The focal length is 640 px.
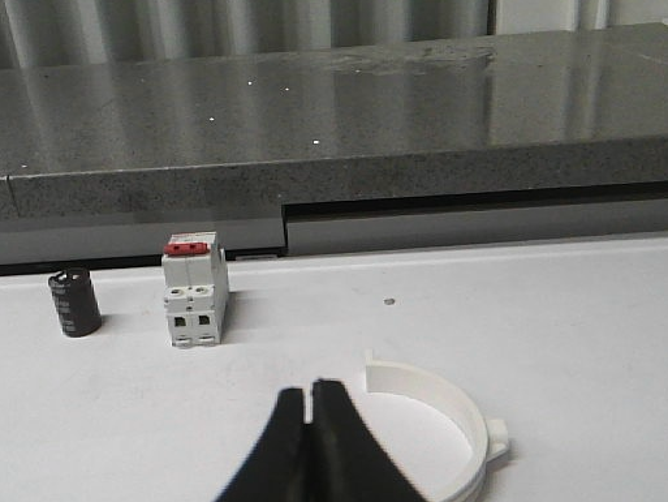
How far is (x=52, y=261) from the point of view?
0.590 m

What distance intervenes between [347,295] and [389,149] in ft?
0.427

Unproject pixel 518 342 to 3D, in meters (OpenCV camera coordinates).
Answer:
(0.128, 0.063, 0.453)

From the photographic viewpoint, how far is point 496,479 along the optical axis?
0.343 meters

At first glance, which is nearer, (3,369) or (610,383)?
(610,383)

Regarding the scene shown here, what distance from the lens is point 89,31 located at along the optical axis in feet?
3.452

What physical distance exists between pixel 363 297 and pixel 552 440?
0.630 ft

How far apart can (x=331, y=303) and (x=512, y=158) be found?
19.1 centimetres

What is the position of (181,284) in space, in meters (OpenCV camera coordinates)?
(-0.110, 0.025, 0.460)

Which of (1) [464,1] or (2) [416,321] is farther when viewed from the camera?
(1) [464,1]

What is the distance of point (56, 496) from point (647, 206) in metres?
0.521

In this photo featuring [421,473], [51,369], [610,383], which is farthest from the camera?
[51,369]

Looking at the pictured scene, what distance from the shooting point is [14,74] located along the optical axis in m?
0.983

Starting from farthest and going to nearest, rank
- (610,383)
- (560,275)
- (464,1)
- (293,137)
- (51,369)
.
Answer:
(464,1) > (293,137) > (560,275) > (51,369) > (610,383)

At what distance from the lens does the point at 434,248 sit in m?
0.589

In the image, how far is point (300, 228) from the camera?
22.99 inches

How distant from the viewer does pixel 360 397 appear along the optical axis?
40.8cm

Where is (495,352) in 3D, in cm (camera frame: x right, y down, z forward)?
(11.0, 6.9, 44.4)

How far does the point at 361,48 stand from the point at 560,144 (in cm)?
56.1

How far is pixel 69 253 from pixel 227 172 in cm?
17.6

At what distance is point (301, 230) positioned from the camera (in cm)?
58.5

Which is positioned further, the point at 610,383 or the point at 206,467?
the point at 610,383

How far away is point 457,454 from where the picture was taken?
1.181ft
